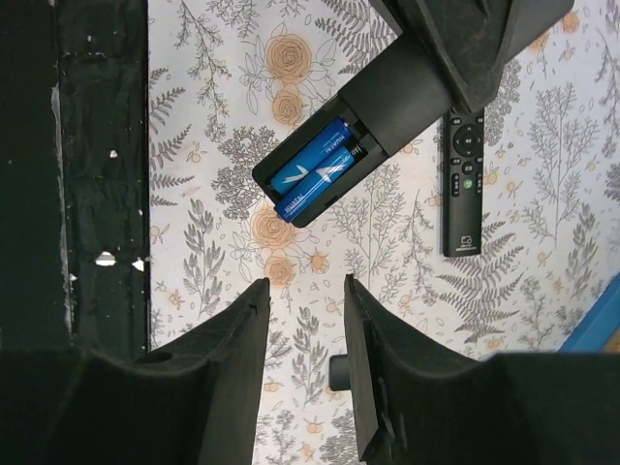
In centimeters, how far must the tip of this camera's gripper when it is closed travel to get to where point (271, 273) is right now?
21.1

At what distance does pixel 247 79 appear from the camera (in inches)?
12.64

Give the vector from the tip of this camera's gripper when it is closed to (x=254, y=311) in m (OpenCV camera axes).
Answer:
(-0.014, 0.002, -0.044)

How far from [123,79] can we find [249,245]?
0.171m

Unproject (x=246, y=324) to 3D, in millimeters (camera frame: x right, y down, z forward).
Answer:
(-16, 22, 96)

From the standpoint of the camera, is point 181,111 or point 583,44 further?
point 583,44

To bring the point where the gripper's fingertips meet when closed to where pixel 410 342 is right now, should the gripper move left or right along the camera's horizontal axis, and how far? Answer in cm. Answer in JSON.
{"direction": "right", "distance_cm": 2.3}

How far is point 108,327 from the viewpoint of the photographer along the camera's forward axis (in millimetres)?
341

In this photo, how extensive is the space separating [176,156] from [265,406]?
0.256 m

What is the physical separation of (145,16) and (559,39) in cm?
37.8

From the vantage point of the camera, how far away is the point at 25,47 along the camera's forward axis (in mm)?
288

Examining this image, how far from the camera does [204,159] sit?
327mm

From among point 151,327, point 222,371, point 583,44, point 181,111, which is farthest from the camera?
point 583,44

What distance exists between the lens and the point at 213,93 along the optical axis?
0.318 m

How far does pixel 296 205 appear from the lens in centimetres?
17.5

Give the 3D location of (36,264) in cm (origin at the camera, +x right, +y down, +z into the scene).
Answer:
(-23.2, 2.4, 31.8)

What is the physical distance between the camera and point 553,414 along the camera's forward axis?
0.031 metres

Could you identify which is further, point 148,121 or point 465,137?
point 465,137

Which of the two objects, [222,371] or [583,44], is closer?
[222,371]

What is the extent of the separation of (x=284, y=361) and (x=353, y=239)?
5.45 inches

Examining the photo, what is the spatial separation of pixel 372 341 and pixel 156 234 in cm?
28.8

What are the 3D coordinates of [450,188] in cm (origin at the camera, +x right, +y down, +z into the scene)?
(13.3, -4.6, 36.0)

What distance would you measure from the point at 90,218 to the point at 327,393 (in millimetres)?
280

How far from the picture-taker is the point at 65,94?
0.983 feet

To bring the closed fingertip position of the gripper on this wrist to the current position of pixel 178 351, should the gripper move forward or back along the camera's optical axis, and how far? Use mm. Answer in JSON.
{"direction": "back", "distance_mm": 72}

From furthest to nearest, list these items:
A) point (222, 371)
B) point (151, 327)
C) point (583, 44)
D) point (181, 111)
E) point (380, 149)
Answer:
point (583, 44), point (151, 327), point (181, 111), point (380, 149), point (222, 371)

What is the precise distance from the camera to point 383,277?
0.378 meters
